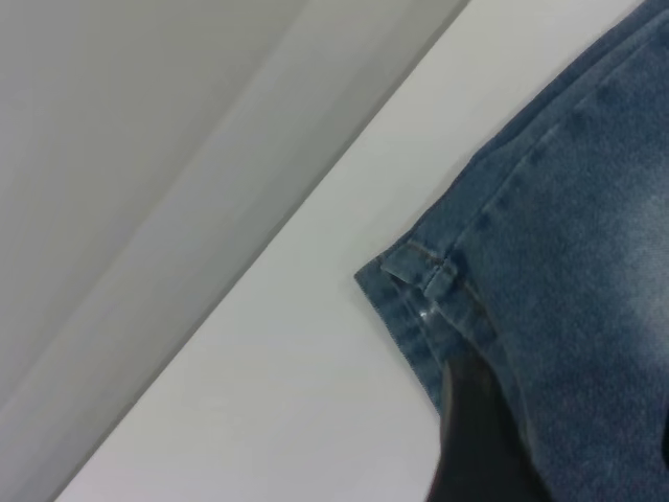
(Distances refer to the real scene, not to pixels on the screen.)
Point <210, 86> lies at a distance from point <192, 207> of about 7.4 centimeters.
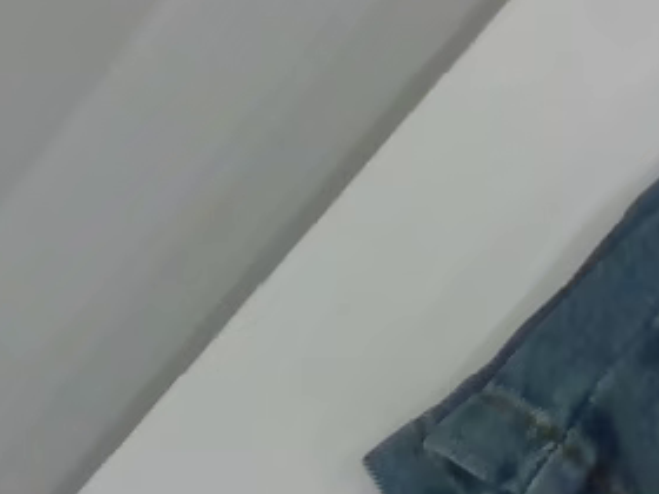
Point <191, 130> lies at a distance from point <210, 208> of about 2.3 centimeters.
